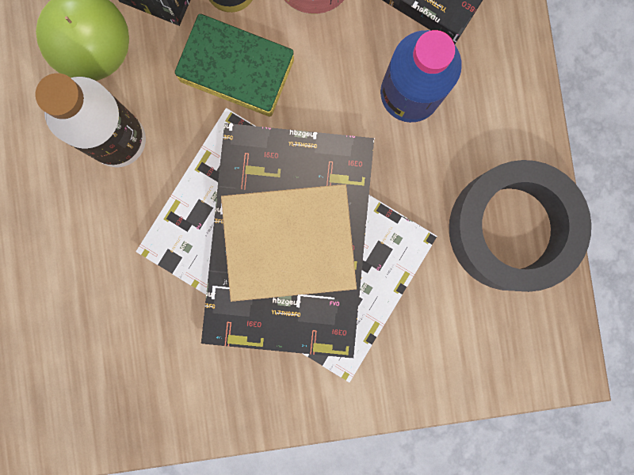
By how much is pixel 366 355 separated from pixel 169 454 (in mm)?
200

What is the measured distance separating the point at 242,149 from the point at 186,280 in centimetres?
12.7

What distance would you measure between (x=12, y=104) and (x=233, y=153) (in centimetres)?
21.8

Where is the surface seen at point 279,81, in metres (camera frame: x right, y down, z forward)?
(-0.034, -0.140, 0.649)

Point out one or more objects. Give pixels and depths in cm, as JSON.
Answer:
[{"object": "box", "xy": [288, 242], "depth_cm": 59.0}, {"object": "bottle", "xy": [420, 75], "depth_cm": 57.1}]

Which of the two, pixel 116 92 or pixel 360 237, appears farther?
pixel 116 92

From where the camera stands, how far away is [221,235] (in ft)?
2.072

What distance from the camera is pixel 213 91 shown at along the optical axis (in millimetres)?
657

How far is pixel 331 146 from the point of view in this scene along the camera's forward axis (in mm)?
637

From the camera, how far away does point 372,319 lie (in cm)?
64.7

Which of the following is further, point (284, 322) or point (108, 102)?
point (284, 322)

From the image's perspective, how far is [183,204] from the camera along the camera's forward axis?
25.61 inches

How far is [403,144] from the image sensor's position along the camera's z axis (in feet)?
2.219

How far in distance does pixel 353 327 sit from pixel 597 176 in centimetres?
86.6

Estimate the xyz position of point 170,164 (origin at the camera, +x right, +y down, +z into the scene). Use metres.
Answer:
(-0.136, -0.068, 0.672)

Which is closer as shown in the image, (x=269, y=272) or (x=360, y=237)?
(x=269, y=272)

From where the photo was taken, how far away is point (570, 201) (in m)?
0.627

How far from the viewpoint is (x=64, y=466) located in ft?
2.147
